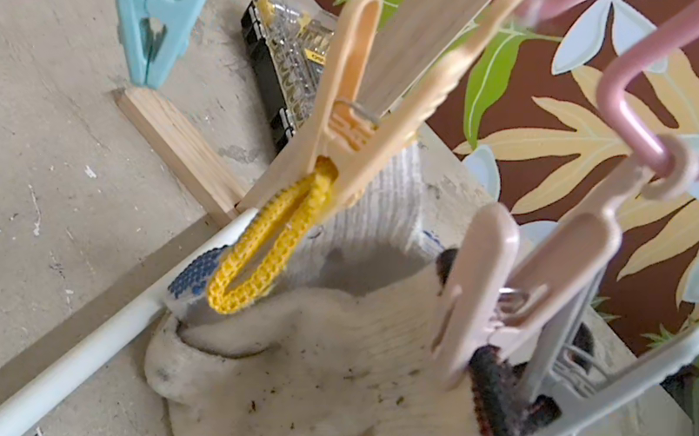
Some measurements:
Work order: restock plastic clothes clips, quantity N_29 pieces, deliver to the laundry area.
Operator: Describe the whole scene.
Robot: Several plastic clips in orange, pale pink, grey and teal appear over a worn, light grey surface, with soiled whitish knitted items hanging among them. A white rod and a strip of wood are on the left, and a clear-topped case with small items sits near the top. On the right is a brown surface printed with large yellow, green and pale blue leaves.
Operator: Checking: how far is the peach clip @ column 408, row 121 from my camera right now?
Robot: ~151 mm
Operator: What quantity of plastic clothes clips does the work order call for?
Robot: The work order calls for N_29 pieces.
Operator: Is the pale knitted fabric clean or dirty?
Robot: Dirty, with dark specks
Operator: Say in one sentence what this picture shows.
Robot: It shows a close view of plastic clothes clips, some of them gripping soiled pale knitted fabric that looks like work gloves.
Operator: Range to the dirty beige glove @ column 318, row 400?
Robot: ~216 mm
